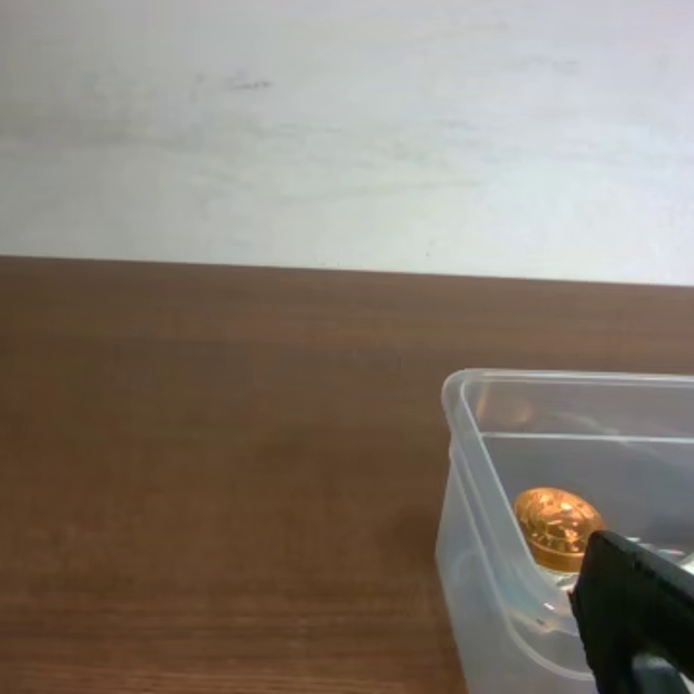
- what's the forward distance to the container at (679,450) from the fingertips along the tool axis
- 16.7cm
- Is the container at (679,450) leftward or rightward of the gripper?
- Right
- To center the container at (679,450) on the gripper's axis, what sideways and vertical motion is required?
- Right 18.4cm, down 9.6cm
